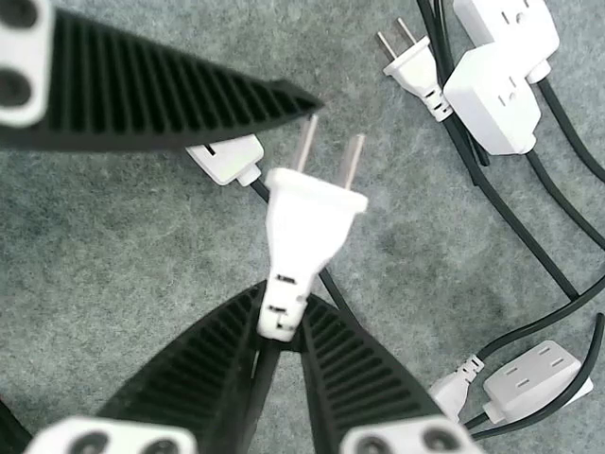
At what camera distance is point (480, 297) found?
239 mm

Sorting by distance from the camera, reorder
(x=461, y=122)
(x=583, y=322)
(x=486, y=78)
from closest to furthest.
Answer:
(x=486, y=78), (x=461, y=122), (x=583, y=322)

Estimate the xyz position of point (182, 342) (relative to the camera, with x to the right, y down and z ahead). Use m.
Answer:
(-0.029, 0.026, 0.097)

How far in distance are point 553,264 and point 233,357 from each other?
206 millimetres

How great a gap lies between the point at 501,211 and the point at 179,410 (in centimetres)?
20.0

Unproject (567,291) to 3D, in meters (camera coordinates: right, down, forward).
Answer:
(0.141, 0.035, 0.235)

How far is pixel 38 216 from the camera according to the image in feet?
0.674

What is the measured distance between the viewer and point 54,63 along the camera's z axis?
6.1 centimetres

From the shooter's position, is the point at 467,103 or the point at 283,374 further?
the point at 283,374

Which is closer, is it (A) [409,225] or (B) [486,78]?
(B) [486,78]

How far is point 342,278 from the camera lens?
0.747 feet

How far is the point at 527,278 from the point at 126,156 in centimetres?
22.2

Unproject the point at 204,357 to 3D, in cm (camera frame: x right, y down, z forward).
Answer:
(-2.3, 2.8, 9.4)

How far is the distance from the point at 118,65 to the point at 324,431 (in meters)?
0.074

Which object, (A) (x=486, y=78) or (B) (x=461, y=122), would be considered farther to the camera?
(B) (x=461, y=122)

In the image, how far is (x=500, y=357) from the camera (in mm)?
249

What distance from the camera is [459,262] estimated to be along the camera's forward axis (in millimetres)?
234

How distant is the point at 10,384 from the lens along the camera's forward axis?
219 millimetres

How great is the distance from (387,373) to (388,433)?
0.019 metres

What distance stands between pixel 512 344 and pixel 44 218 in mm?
259

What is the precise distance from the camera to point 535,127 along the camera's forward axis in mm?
227

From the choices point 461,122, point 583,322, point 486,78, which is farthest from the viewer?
point 583,322

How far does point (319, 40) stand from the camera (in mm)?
206
